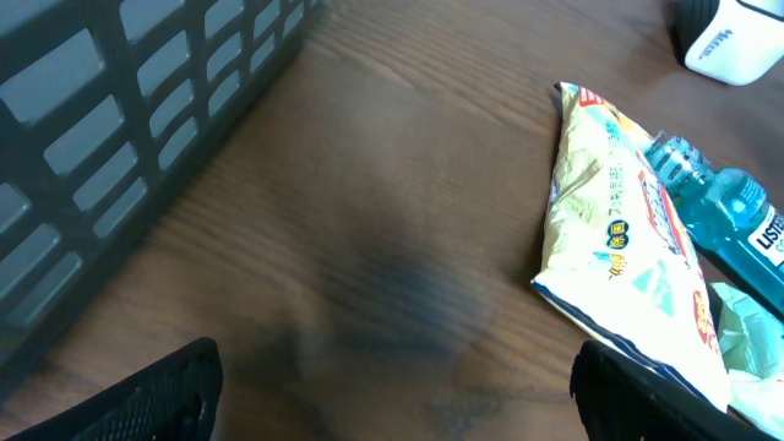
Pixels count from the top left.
[request] Relative to where the hand is now, is the blue bottle left or right?
Options: right | left
[reply] right
[request] How far would my fingertips travel in a straight line to get to the yellow plastic snack bag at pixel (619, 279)?
Options: 2.4 cm | 8.4 cm | 4.5 cm | 15.7 cm
[reply] 15.7 cm
[request] gripper pushed 30 cm where it points... still short of the blue bottle?
Options: Yes | No
[reply] No
